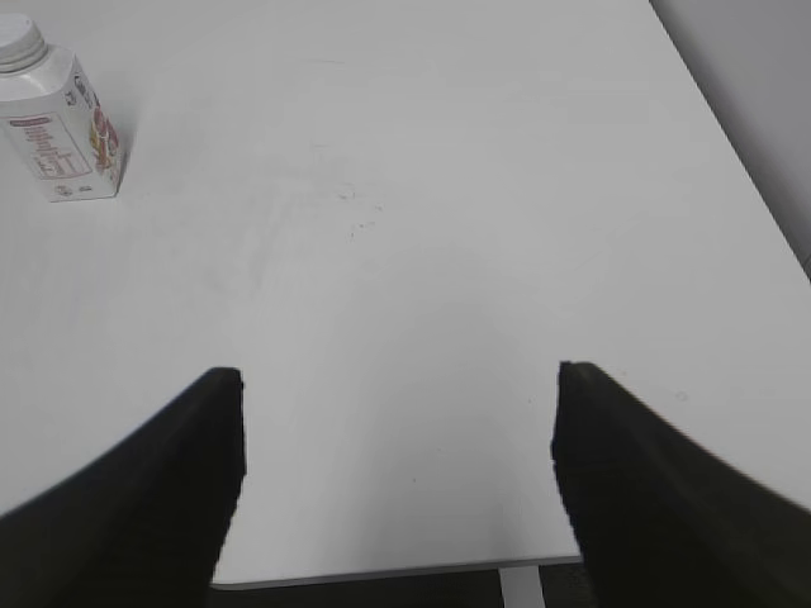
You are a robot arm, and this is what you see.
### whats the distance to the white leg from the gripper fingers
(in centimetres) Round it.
25

